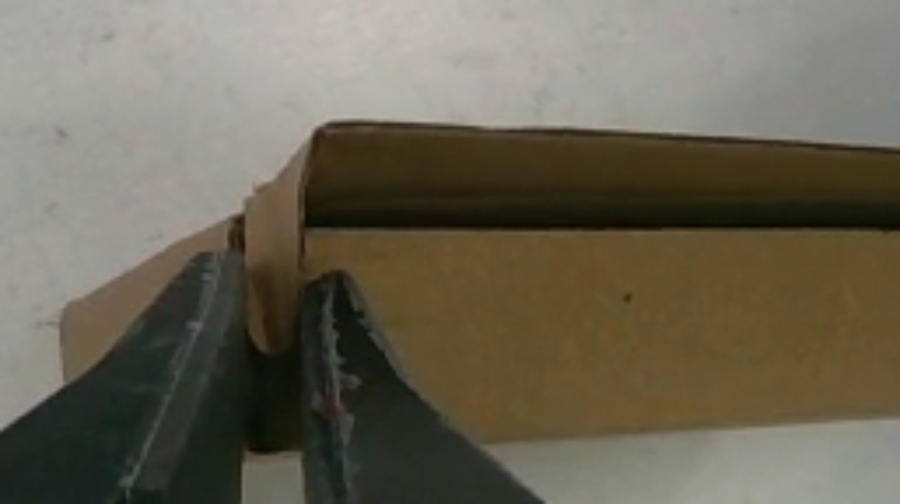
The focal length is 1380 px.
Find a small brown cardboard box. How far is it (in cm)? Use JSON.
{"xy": [562, 281], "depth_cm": 16.5}
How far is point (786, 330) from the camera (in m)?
0.178
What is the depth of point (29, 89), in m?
0.231
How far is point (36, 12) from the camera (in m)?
0.235
